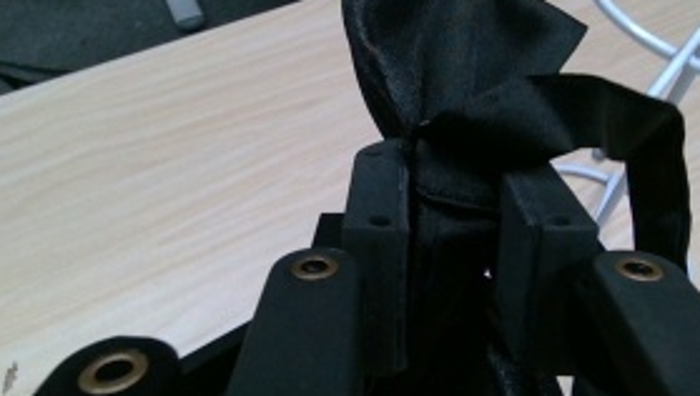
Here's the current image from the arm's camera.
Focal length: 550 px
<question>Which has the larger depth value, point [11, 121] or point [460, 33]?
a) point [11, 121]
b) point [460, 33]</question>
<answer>a)</answer>
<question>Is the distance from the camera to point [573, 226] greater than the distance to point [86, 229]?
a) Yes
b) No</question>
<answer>b)</answer>
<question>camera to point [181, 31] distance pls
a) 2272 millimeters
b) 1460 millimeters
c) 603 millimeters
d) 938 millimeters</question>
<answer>b)</answer>
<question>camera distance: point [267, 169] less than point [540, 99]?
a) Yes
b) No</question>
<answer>b)</answer>
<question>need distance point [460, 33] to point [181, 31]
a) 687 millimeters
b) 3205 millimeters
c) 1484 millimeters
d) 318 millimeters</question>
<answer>c)</answer>
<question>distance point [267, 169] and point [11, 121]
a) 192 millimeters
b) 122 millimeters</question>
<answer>a)</answer>
